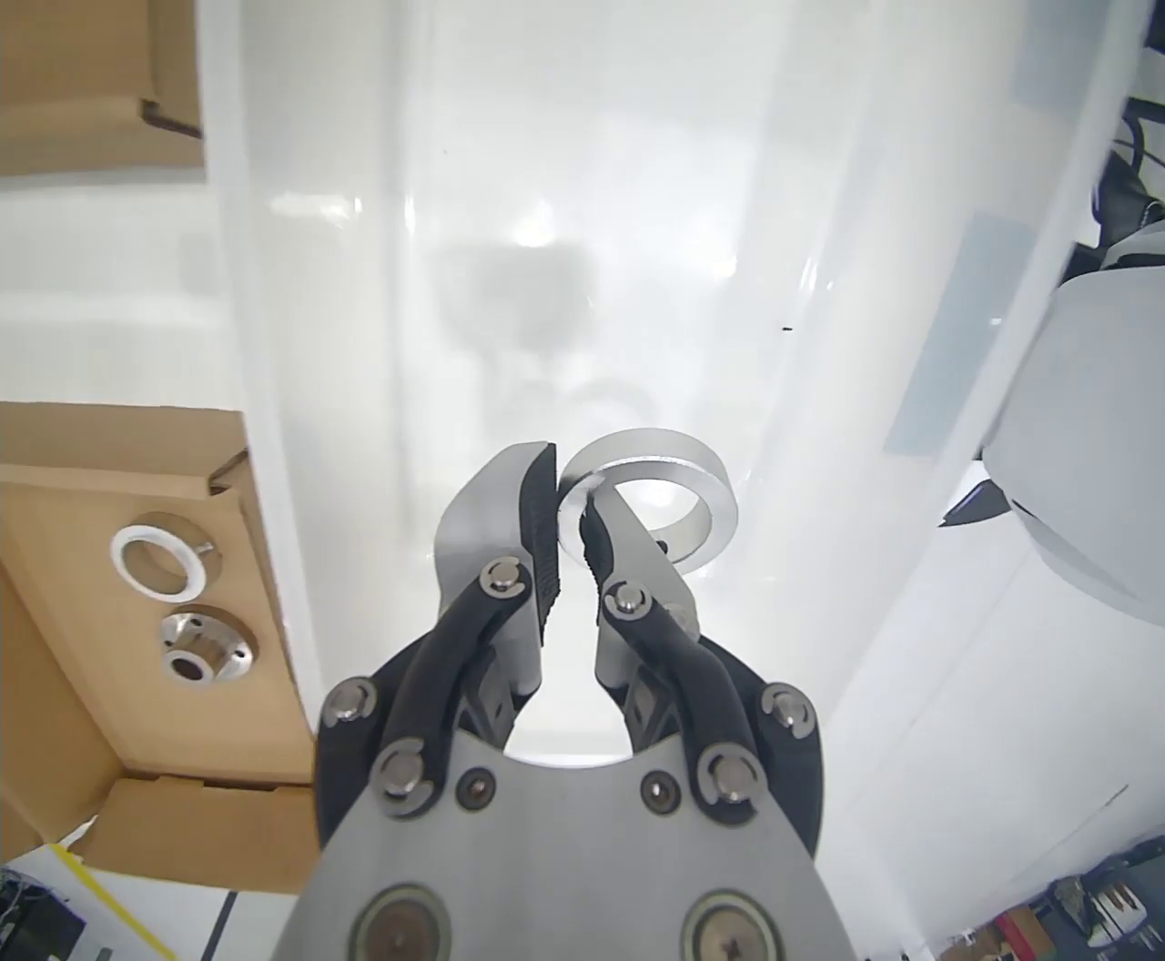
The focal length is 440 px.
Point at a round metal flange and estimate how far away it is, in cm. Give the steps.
Position in the image: (207, 645)
Edge pixels: (198, 606), (215, 682)
Size in the image = √((215 − 198)² + (682 − 606)²) = 78 px
Actual size ≈ 4.5 cm
Depth = focal length × actual size ÷ size in the image = 440 × 4.5 ÷ 78 = 25.4 cm
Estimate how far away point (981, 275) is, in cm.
18.8
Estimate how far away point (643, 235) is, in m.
0.17
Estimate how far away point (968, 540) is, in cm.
110.6
